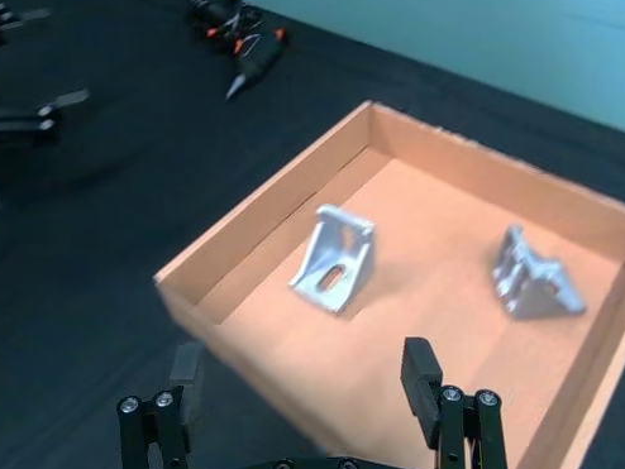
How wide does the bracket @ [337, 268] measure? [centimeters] 4.0 cm
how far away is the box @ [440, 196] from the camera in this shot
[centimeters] 34.5 cm
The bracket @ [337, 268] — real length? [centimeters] 5.6 cm
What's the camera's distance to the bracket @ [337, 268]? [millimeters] 305 mm
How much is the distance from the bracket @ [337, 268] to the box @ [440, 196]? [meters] 0.097 m
